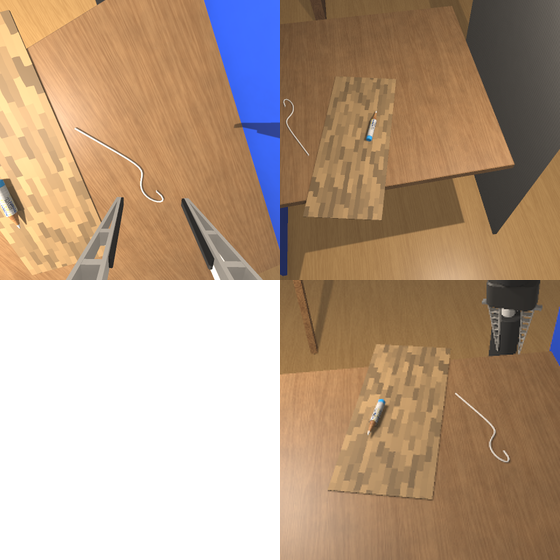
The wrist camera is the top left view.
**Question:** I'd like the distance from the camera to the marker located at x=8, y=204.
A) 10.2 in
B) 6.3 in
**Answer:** A

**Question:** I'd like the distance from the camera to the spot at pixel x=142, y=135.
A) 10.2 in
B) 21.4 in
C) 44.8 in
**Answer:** A

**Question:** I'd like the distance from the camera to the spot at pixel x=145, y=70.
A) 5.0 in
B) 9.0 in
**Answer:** B

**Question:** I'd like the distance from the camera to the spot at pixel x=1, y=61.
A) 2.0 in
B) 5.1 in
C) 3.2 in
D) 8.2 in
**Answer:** D

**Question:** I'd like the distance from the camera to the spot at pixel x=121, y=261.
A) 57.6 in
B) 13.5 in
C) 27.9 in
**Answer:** B

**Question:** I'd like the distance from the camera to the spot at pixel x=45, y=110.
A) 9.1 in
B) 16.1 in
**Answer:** A

